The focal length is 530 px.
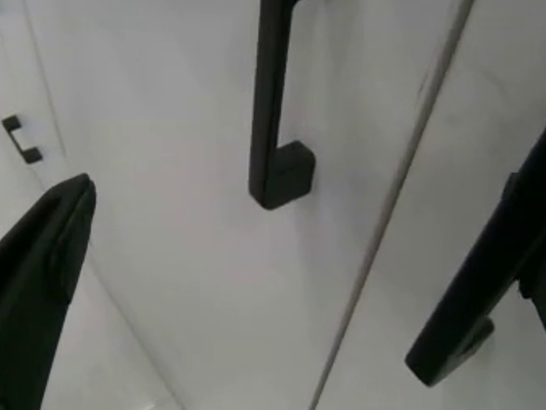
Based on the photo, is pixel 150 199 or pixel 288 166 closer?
pixel 288 166

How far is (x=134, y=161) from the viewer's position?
0.342 m

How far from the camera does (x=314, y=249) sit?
19.6cm

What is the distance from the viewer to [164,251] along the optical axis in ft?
1.212

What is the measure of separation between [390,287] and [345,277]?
2.0 cm

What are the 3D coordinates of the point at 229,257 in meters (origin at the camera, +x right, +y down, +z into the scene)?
(-0.022, 0.027, 0.267)

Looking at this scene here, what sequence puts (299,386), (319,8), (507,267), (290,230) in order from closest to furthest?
1. (507,267)
2. (319,8)
3. (290,230)
4. (299,386)

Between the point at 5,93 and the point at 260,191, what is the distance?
0.687 metres

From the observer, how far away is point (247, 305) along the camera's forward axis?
273mm

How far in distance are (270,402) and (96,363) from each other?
1.641 feet

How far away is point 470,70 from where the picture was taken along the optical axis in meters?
0.116

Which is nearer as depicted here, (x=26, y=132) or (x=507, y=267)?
(x=507, y=267)

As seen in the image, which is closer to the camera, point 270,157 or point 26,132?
point 270,157

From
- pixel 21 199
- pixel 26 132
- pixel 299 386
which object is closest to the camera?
pixel 299 386

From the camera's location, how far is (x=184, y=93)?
0.762ft

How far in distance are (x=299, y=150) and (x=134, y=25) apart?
12.4cm

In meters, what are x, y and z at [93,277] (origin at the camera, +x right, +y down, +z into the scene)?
(-0.281, 0.113, 0.816)

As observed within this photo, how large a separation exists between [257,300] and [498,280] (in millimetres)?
163

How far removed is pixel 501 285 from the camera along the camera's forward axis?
0.365 feet

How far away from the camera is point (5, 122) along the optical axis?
0.743 m

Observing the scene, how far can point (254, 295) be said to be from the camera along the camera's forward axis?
26.1 cm

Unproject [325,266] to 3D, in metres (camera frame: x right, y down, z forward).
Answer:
(0.019, 0.023, 0.195)

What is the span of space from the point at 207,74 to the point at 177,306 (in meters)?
0.239
